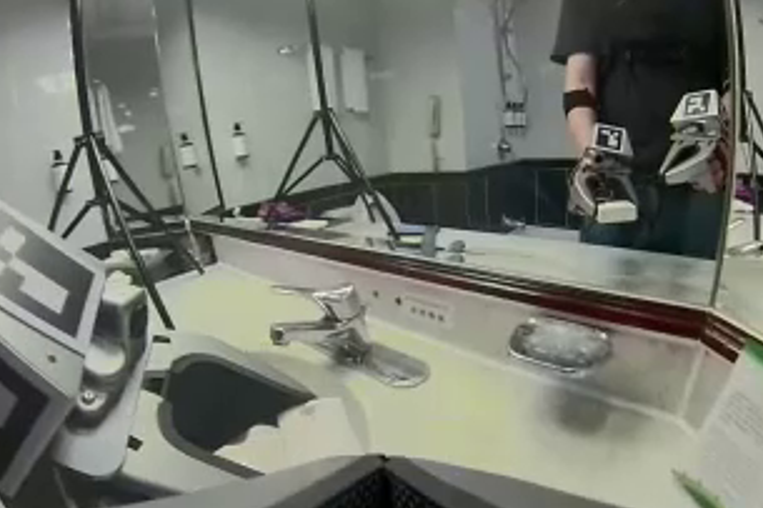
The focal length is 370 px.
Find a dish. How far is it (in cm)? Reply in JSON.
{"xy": [559, 346], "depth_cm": 38.4}
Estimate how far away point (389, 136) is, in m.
2.309
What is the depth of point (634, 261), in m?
0.803
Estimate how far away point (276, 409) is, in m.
0.216
